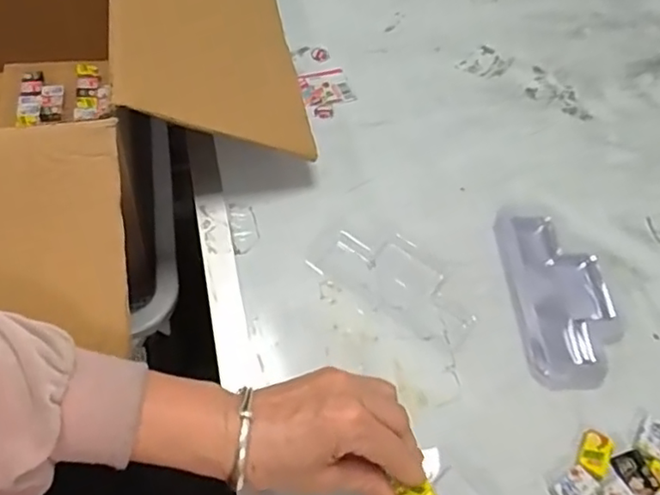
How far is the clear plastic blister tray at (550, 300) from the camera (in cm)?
46.0
